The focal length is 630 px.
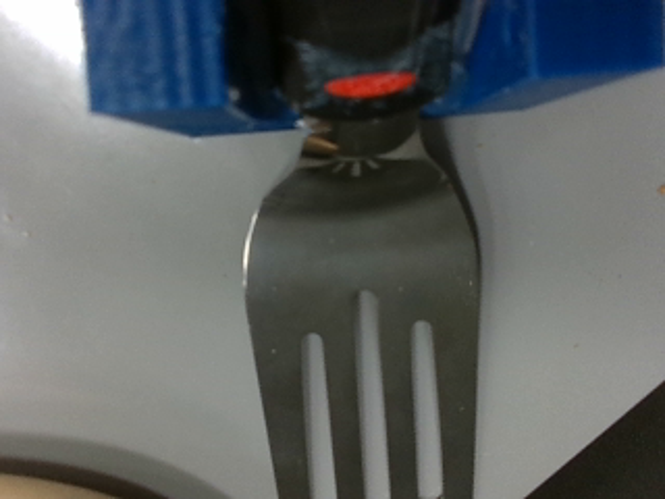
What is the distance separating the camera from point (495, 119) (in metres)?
0.11

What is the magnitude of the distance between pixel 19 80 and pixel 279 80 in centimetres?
5.7

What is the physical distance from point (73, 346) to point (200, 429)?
0.03 m

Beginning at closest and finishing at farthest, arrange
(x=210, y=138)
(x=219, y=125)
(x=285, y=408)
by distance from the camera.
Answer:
(x=219, y=125), (x=210, y=138), (x=285, y=408)

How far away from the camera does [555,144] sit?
0.11 metres

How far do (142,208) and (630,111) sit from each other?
8.5 cm

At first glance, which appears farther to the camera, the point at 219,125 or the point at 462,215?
the point at 462,215

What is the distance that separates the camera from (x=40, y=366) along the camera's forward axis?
0.396 feet

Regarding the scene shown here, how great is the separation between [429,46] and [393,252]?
55 mm

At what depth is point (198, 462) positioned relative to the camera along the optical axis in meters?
0.13

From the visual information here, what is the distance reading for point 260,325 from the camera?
0.385 feet

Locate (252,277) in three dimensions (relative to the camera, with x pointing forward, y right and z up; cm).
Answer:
(11.4, -1.6, -0.5)

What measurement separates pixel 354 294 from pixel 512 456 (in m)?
0.06

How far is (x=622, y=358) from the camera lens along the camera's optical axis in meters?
0.13

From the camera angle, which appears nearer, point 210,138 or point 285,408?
point 210,138

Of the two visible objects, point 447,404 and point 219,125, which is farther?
point 447,404

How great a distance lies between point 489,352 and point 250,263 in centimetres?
5.1

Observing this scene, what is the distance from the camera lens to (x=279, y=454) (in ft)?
0.43

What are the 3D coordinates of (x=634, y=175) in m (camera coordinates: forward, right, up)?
(0.113, 0.052, 0.013)

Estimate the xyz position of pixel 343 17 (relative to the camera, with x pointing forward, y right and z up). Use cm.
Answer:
(5.7, 0.0, 2.0)

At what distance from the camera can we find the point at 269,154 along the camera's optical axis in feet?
0.35

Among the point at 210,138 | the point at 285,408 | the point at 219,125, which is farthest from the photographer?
the point at 285,408

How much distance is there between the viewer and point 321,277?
0.371 ft
